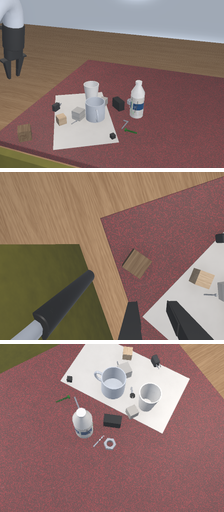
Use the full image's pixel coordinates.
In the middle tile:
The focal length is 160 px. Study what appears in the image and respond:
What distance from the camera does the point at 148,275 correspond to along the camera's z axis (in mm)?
421

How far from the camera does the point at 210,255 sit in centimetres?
40.7

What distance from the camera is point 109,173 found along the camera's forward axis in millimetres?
1076

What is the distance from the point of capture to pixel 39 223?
1127mm

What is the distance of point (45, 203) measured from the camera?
1.115 meters

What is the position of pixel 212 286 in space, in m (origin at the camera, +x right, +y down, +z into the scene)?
(0.265, 0.079, 0.412)

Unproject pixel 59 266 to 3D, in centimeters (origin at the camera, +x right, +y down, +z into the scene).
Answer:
(-21.3, 4.5, 68.5)

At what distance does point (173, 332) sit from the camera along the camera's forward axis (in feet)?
1.403

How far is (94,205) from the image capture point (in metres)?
1.096

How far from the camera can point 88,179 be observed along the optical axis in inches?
42.80

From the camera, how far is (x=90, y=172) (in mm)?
1083

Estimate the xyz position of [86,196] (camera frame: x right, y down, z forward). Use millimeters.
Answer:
(-163, -388, 1096)
